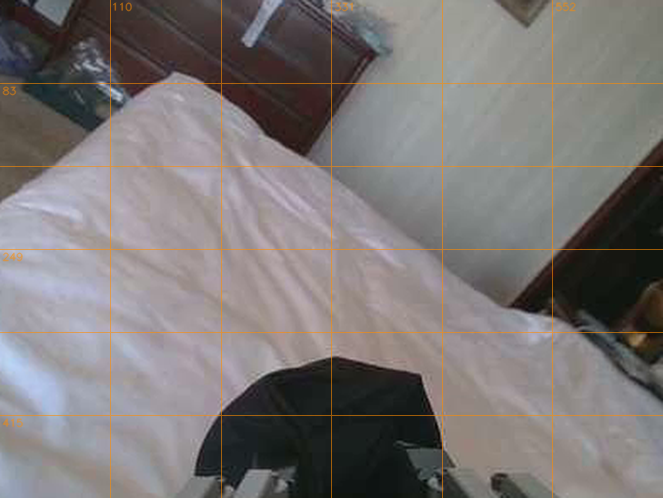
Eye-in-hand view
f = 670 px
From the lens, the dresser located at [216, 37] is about 2.89 m away.
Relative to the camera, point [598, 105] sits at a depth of 3.56 m.
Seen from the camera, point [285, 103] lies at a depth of 3.00 m.
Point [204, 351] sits 0.65 m from the camera.
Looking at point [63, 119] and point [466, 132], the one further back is point [466, 132].
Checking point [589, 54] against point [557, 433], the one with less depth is point [557, 433].
